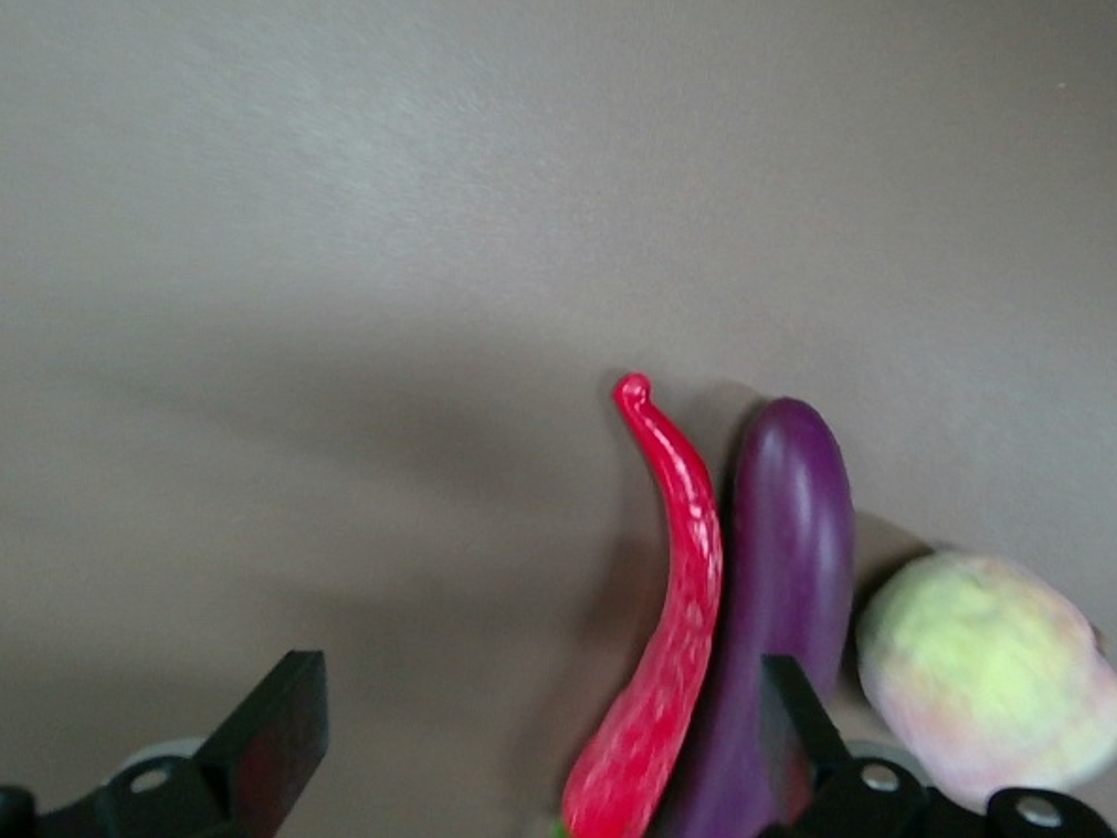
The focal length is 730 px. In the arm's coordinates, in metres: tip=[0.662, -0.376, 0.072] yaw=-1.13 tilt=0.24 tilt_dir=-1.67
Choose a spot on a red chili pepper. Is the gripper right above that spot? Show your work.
Red chili pepper: pixel (625, 763)
Where the gripper would land: (509, 532)
Offset right in the picture ≈ 0.033 m
Offset up in the picture ≈ -0.078 m
Picture right, in the arm's axes = (cos(yaw), sin(yaw)) = (cos(-1.13), sin(-1.13)) = (0.427, -0.904)
Picture up, in the arm's axes = (-sin(yaw), cos(yaw)) = (0.904, 0.427)
Move = offset right × picture right + offset up × picture up = 0.033 × (0.427, -0.904) + (-0.078) × (0.904, 0.427) = (-0.056, -0.063) m
New position = tip + move = (0.662, -0.376) + (-0.056, -0.063) = (0.606, -0.439) m
Distance to move = √((-0.056)² + (-0.063)²) = 0.084 m
Lined up (within 0.02 m)? 0.084 ≥ 0.02, so no
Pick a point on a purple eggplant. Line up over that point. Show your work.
Purple eggplant: pixel (787, 550)
Where the gripper would land: (509, 532)
Offset right in the picture ≈ 0.085 m
Offset up in the picture ≈ -0.003 m
Picture right, in the arm's axes = (cos(yaw), sin(yaw)) = (cos(-1.13), sin(-1.13)) = (0.427, -0.904)
Picture up, in the arm's axes = (-sin(yaw), cos(yaw)) = (0.904, 0.427)
Move = offset right × picture right + offset up × picture up = 0.085 × (0.427, -0.904) + (-0.003) × (0.904, 0.427) = (0.034, -0.078) m
New position = tip + move = (0.662, -0.376) + (0.034, -0.078) = (0.696, -0.454) m
Distance to move = √(0.034² + (-0.078)²) = 0.085 m
Lined up to begin with (within 0.02 m)? 0.085 ≥ 0.02, so no
